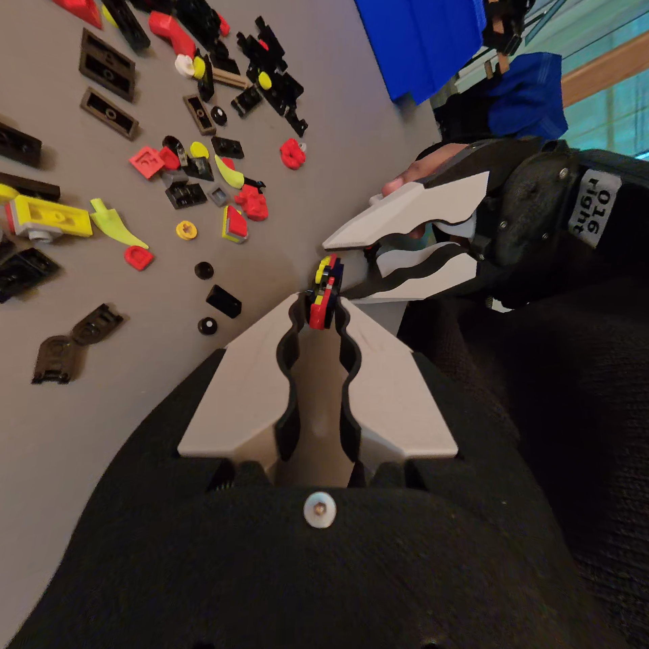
Along the viewing direction, how far away is the spot at [386, 349]?
A. 0.058 meters
B. 0.096 meters
B
How far is the spot at [504, 380] from where the picture was taken?
A. 0.241 meters
B. 0.111 meters
A
Report the depth value at the spot at [322, 63].
A. 0.396 meters
B. 0.683 meters
C. 0.229 meters
D. 0.132 meters
C
Which of these two is further from the camera: the spot at [545, 32], the spot at [385, 317]?
A. the spot at [545, 32]
B. the spot at [385, 317]
A
am i right that the spot at [88, 4] is further from camera than the spot at [30, 513]
A. No
B. Yes
B
Estimate how far the spot at [504, 380] lies from the spot at [545, 32] in the physical scene.
A. 6.216 meters
B. 10.416 meters
A
How distant is the spot at [322, 63] from the spot at [386, 349]?
A. 0.265 meters
B. 0.872 meters
C. 1.581 meters
D. 0.481 meters
A
